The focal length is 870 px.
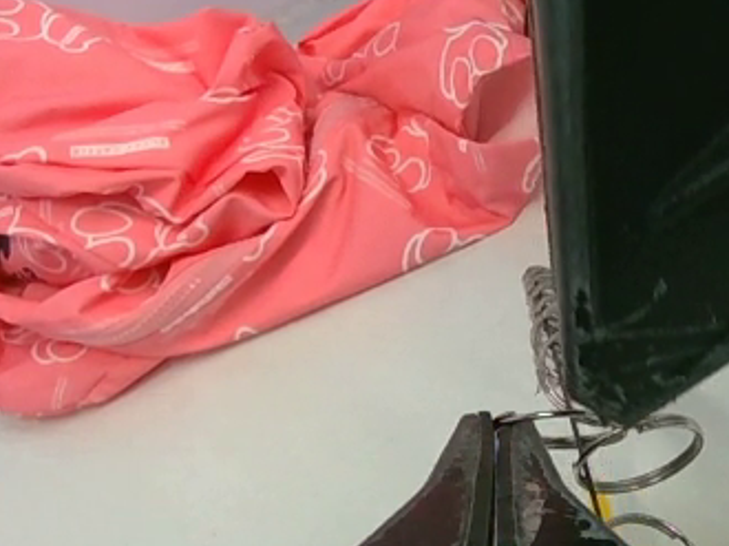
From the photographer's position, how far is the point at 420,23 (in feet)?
1.454

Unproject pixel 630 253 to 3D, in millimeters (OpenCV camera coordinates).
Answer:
(28, -2, 89)

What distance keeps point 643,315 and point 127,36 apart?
0.430 meters

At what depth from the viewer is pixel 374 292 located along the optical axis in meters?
0.395

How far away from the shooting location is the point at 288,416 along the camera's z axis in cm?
36.5

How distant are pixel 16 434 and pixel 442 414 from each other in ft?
0.820

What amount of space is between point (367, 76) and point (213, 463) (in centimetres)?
20.7

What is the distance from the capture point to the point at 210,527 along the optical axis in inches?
13.46

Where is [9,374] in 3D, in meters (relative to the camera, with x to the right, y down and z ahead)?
(-0.169, 0.050, 0.449)

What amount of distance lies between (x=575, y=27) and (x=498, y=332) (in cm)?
27.0

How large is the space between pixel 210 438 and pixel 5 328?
0.160 metres

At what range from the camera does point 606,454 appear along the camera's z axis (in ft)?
0.883

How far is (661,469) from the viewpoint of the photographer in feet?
0.822

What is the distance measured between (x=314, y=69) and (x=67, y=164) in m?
0.161

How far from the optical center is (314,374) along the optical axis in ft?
1.232

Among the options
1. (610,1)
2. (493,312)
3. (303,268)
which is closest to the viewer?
(610,1)

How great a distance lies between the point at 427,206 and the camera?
0.401 m

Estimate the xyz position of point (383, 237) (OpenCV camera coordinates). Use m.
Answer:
(0.009, -0.016, 0.392)

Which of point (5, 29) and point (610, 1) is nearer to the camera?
point (610, 1)

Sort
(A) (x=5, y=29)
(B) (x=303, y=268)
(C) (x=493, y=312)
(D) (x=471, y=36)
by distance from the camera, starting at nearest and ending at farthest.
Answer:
1. (C) (x=493, y=312)
2. (D) (x=471, y=36)
3. (B) (x=303, y=268)
4. (A) (x=5, y=29)

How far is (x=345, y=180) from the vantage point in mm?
413

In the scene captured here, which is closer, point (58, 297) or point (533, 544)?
point (533, 544)

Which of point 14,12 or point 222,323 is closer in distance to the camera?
point 222,323
